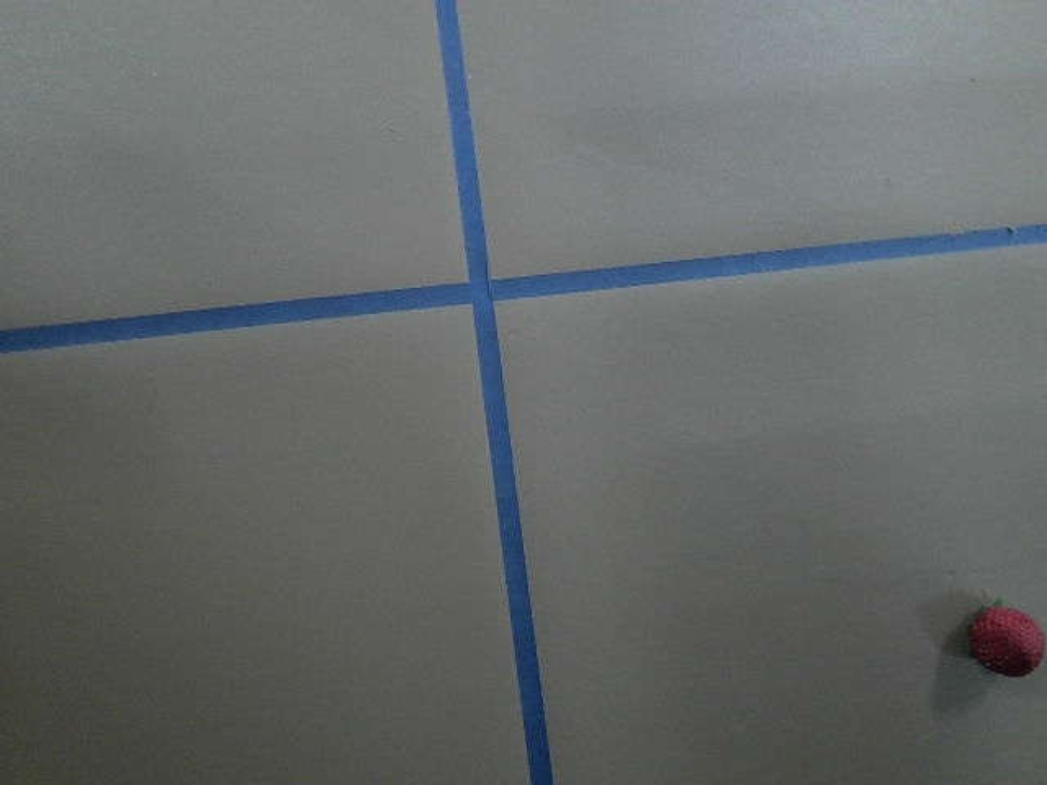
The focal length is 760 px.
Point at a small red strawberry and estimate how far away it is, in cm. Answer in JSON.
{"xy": [1005, 633], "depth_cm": 33.8}
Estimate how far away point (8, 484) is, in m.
0.321
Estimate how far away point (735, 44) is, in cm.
36.6
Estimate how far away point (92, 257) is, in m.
0.331
